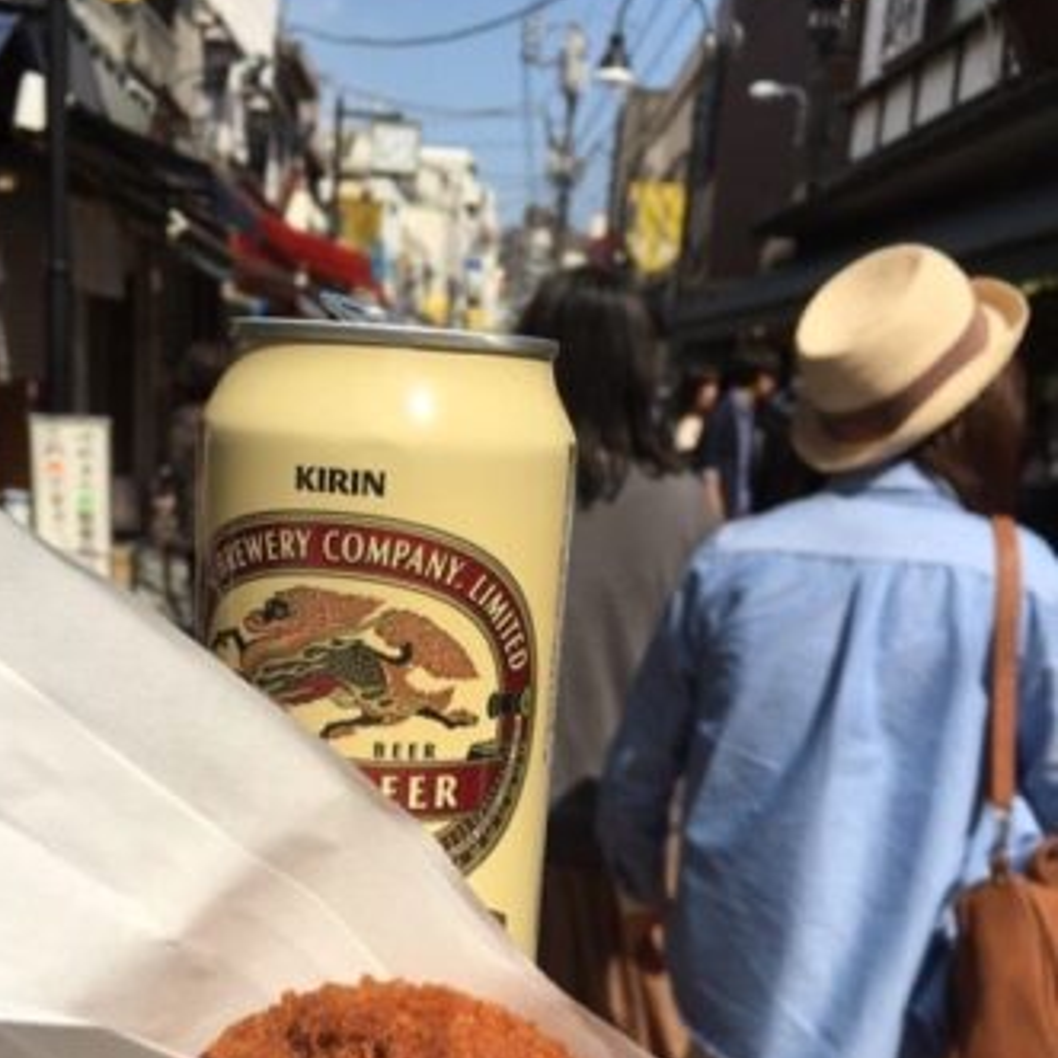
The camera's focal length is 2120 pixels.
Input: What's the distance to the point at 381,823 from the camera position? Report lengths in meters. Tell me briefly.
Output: The distance from the camera to the point at 381,823 is 1.58 meters.
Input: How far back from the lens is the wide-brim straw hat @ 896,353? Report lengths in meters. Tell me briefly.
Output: In this image, the depth of the wide-brim straw hat @ 896,353 is roughly 2.44 meters.
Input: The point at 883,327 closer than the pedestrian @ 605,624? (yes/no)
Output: Yes
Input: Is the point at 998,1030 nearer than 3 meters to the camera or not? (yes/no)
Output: Yes
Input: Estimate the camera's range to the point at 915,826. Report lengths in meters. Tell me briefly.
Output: From where the picture was taken, the point at 915,826 is about 2.46 meters away.
